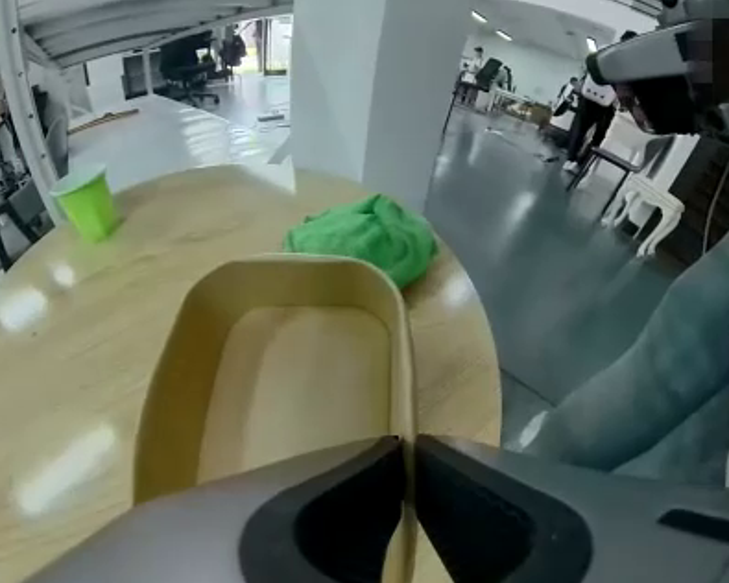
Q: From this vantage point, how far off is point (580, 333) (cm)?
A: 92 centimeters
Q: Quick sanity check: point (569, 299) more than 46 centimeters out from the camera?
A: yes
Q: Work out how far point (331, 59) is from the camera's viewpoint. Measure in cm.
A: 38 centimeters
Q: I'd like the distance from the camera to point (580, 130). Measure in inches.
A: 85 inches
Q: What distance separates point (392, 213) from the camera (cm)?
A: 27 centimeters
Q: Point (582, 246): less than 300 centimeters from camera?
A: yes
